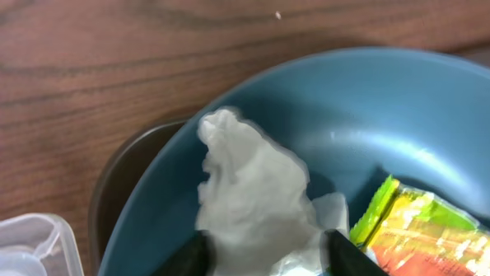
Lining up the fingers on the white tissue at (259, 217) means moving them 0.001 m left and 0.010 m up.
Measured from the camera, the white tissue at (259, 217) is 0.093 m away.
